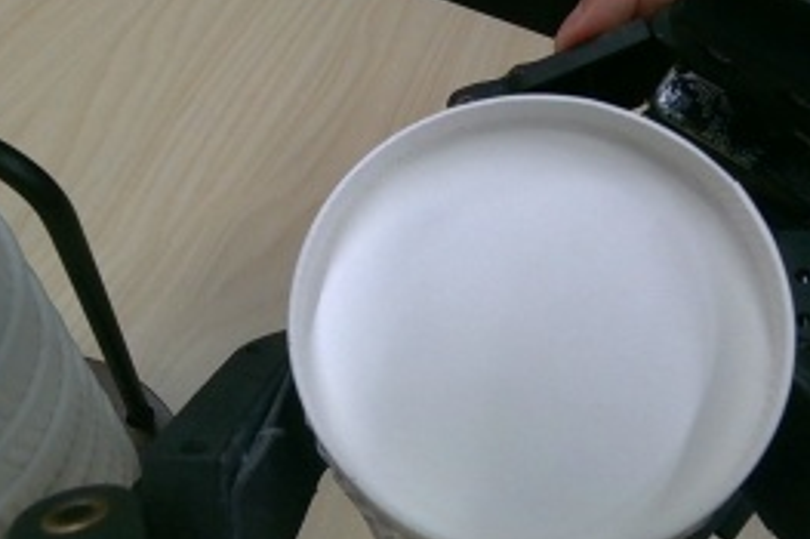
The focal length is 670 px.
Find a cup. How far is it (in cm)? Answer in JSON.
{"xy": [540, 306], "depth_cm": 8.0}
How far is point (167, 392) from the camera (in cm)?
24.2
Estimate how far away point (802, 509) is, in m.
0.08
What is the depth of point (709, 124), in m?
0.15
